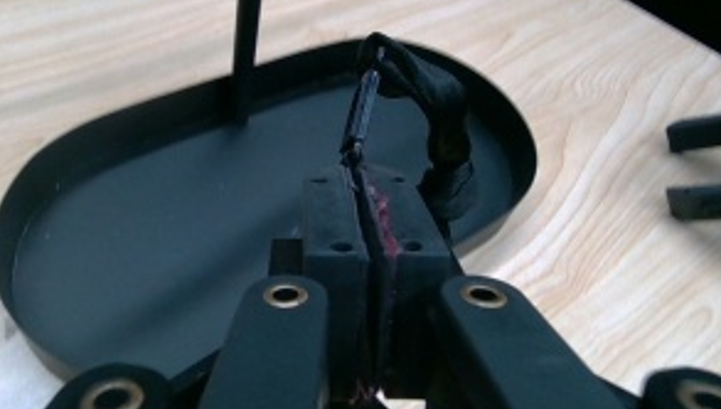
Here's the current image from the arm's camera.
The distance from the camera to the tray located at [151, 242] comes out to 10.0 inches.
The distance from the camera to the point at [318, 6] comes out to 16.5 inches.
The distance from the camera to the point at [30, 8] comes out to 13.4 inches.
